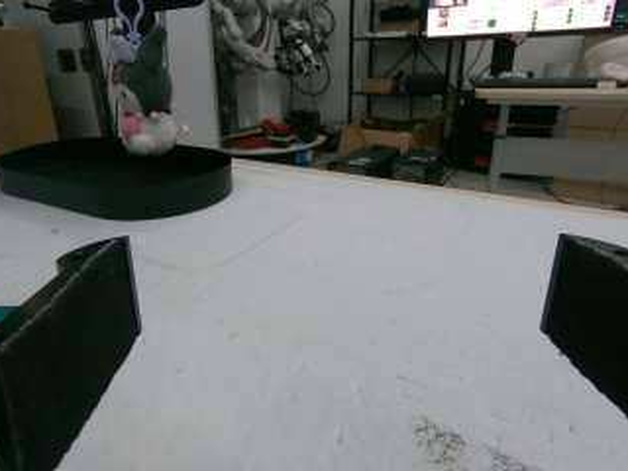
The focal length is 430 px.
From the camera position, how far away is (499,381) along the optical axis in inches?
7.33

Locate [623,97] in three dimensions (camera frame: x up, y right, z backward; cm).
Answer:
(37.0, 82.3, -116.9)

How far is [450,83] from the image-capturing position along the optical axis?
2.822 metres

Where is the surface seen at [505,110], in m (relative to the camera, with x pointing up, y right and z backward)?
(0.459, 0.701, -1.596)

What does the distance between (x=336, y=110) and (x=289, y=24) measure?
79.6 centimetres

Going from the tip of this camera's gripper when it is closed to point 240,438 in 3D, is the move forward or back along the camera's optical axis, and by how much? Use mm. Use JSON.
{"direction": "forward", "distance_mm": 46}

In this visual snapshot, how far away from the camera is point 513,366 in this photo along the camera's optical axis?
7.70 inches

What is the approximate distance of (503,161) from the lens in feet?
5.632

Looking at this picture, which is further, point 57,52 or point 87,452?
point 57,52

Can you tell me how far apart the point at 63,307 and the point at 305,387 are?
5.28 inches

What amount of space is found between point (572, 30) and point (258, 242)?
5.149 feet

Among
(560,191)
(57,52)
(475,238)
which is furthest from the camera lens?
(560,191)

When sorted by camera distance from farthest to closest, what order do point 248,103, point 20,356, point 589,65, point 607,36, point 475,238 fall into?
point 248,103 → point 607,36 → point 589,65 → point 475,238 → point 20,356

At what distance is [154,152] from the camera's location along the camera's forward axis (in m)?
0.452

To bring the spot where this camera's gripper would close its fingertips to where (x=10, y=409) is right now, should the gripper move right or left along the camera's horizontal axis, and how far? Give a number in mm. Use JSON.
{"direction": "left", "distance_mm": 43}

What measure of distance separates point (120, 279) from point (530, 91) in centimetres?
141.1

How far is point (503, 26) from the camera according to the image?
1489 millimetres

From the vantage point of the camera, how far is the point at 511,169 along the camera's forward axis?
67.95 inches

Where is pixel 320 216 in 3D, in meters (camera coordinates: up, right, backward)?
(0.016, 0.005, -0.365)

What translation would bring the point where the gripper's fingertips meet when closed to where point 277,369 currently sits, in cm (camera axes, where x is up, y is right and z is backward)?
(-5.5, -2.0, -8.1)

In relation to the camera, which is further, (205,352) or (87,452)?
(205,352)

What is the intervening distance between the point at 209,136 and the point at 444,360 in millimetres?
2351

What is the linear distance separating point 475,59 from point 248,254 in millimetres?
2965

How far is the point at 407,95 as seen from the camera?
289.4 cm

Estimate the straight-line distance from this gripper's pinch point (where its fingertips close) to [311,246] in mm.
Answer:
201

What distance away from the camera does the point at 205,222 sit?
1.167 feet

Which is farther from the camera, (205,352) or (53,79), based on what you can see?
(53,79)
